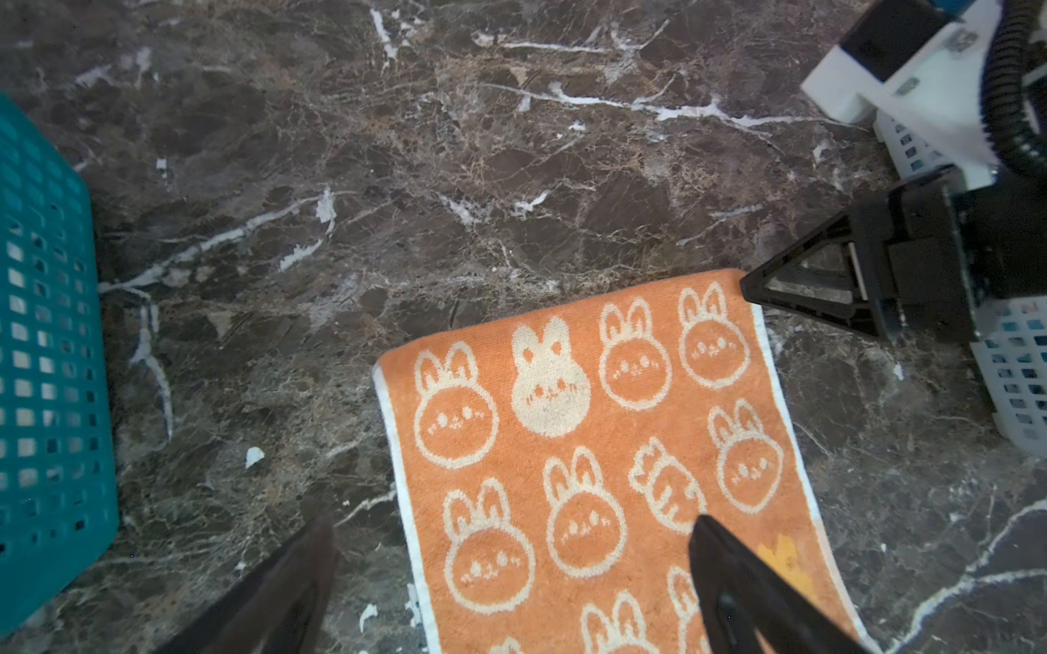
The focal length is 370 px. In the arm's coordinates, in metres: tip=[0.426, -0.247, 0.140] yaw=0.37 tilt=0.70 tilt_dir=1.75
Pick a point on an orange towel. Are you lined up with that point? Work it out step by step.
Orange towel: pixel (590, 421)
Where the gripper would land if lowered vertically: (471, 469)
Error right in the image ≈ 0.074 m
Error up in the image ≈ 0.025 m
Image right, in the arm's axes = (cos(yaw), sin(yaw)) = (cos(0.37), sin(0.37)) = (0.932, 0.362)
Image up, in the arm's axes = (-sin(yaw), cos(yaw)) = (-0.362, 0.932)
Move = error right × image right + error up × image up = 0.074 × (0.932, 0.362) + 0.025 × (-0.362, 0.932) = (0.060, 0.050) m
Goal = tip + move = (0.426, -0.247) + (0.060, 0.050) = (0.486, -0.197) m
Length of the move = √(0.060² + 0.050²) = 0.078 m
Lined up (within 0.02 m)? 0.078 ≥ 0.02, so no
